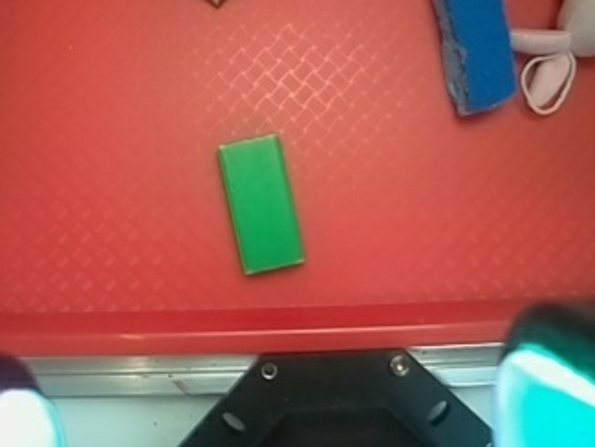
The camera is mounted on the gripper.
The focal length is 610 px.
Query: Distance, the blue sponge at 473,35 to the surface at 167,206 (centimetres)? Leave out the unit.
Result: 17.0
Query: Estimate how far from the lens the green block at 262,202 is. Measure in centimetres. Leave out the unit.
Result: 28.8
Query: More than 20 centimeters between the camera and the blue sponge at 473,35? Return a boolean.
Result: true
